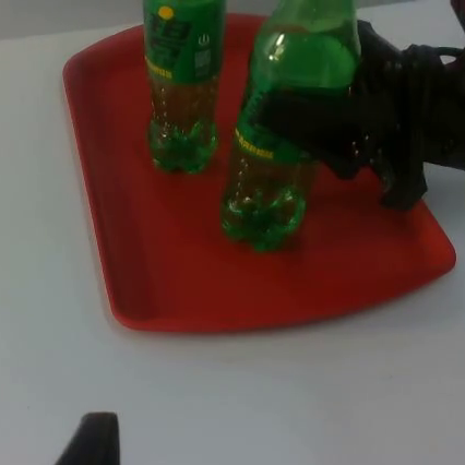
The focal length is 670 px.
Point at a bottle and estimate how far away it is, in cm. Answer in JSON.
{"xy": [183, 30], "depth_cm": 46.5}
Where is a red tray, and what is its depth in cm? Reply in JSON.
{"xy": [177, 277], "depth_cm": 50.2}
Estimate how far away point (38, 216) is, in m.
0.552
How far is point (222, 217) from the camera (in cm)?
51.2
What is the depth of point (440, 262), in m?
0.494
